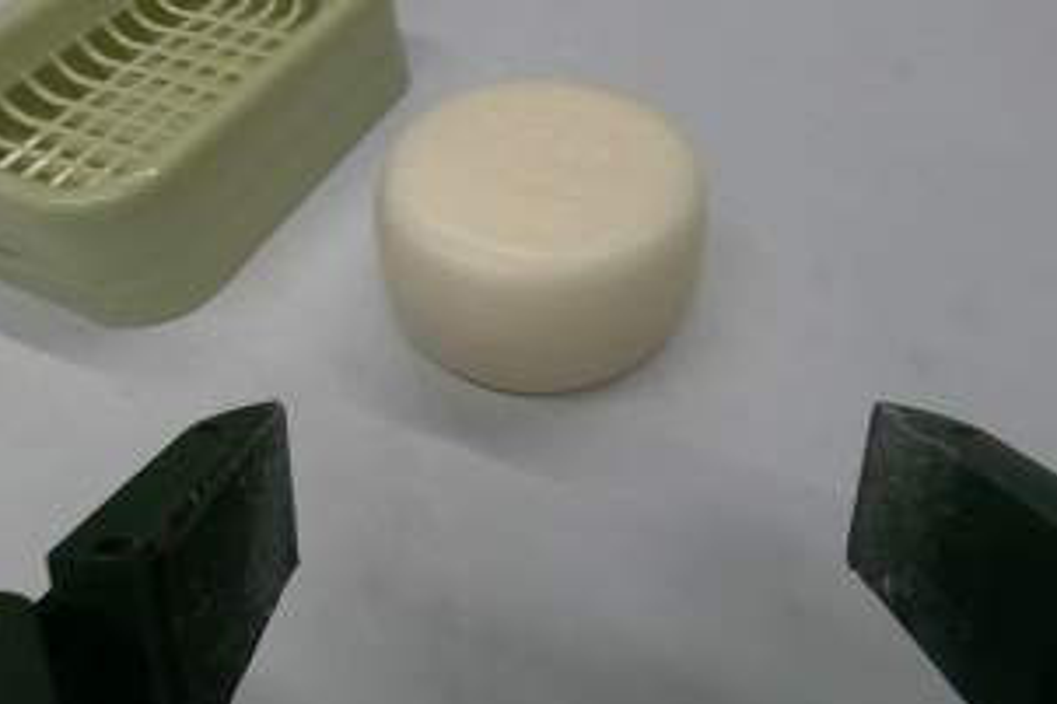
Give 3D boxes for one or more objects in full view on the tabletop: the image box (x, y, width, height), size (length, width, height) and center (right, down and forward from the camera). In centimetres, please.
1. cream round soap bar: [378, 81, 329, 311], [5.9, 5.7, 3.7], [0.3, -2.1, 16.0] cm

